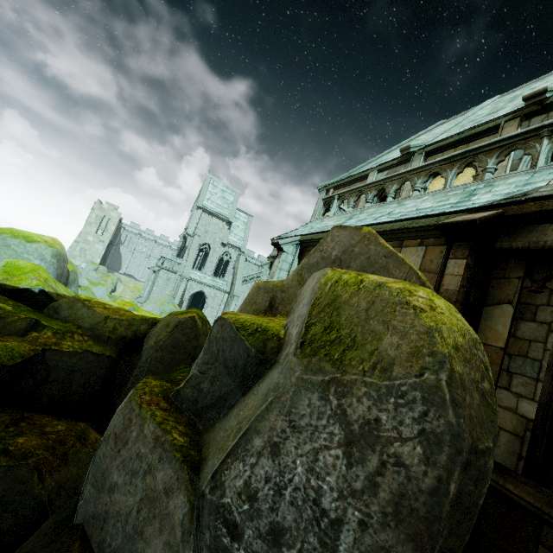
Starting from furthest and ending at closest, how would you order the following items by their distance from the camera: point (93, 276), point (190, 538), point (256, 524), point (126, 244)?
point (126, 244)
point (93, 276)
point (190, 538)
point (256, 524)

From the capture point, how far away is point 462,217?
16.8 ft

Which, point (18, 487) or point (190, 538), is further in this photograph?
point (18, 487)

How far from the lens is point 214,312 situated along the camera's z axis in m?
39.8

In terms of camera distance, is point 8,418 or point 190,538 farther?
point 8,418

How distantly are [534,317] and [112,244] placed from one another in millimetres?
70752

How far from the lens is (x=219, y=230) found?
4025cm

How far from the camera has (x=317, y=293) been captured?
10.2ft

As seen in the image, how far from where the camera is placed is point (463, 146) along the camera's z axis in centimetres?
1041

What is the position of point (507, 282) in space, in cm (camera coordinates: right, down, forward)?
(395, 10, 472)

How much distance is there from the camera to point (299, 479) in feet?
7.05

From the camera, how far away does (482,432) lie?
1886 millimetres

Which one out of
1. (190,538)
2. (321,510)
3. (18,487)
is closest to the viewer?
(321,510)

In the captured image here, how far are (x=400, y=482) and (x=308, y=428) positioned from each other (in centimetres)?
71

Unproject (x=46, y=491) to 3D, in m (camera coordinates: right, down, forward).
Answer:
(-3.27, 3.05, 3.92)

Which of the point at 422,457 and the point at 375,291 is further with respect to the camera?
the point at 375,291

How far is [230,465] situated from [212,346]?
1464mm

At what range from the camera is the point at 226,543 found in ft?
7.29

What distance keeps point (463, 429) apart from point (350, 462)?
0.81 m

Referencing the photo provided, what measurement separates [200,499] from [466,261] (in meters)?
5.12

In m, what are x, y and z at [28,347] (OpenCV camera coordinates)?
(-4.50, 1.29, 5.01)

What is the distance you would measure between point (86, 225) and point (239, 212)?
103ft

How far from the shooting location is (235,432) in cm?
264
